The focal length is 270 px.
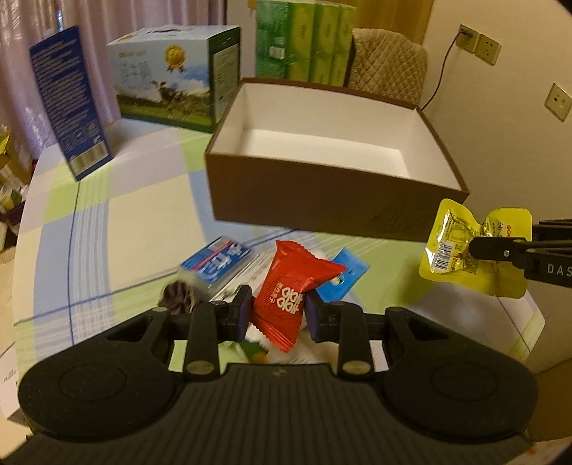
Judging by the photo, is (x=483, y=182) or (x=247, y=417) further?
(x=483, y=182)

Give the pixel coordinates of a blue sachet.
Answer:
[343,275]

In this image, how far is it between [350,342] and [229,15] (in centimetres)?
145.8

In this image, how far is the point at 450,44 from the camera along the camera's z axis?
0.636 meters

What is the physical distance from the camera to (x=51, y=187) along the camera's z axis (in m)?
0.383

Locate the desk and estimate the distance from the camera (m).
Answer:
[118, 229], 0.349 m

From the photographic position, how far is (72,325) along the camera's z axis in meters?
0.251

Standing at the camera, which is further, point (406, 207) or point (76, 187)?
point (76, 187)

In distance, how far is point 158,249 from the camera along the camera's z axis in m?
0.337

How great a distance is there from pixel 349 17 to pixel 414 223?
509 millimetres

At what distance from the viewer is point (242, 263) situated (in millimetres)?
296

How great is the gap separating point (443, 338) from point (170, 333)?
9.6 cm

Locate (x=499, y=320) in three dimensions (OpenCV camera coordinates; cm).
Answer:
(34.5, 14.7, 29.2)

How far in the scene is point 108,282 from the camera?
29.7 centimetres

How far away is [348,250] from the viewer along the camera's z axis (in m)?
0.363

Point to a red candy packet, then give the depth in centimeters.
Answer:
[295, 292], 14.1 centimeters

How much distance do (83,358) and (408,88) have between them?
107.2 centimetres

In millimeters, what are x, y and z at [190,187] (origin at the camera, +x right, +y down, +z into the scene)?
(-143, -63, 411)

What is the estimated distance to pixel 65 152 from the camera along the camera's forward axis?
1.128 feet

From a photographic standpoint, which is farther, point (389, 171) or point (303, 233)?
point (389, 171)

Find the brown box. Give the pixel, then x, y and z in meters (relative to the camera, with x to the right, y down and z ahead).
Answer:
[333,211], at (0.069, -0.020, 0.339)
